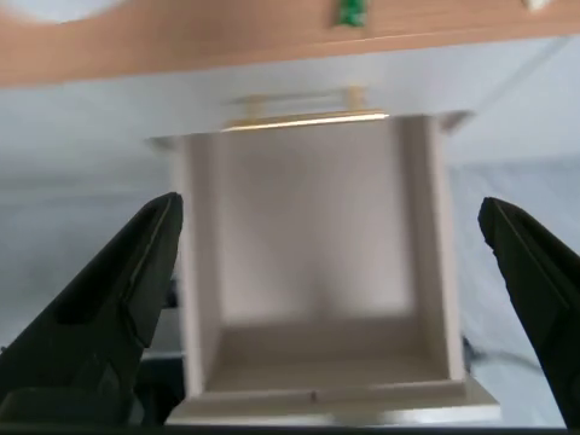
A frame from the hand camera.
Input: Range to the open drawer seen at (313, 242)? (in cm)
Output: 62.8 cm
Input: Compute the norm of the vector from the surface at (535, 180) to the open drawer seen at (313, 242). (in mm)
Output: 670 mm
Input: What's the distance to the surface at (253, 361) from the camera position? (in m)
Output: 0.645 m
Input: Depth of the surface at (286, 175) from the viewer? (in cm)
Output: 62.7 cm
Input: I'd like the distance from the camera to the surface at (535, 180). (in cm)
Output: 95.2 cm
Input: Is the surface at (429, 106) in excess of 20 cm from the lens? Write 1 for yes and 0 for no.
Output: 1
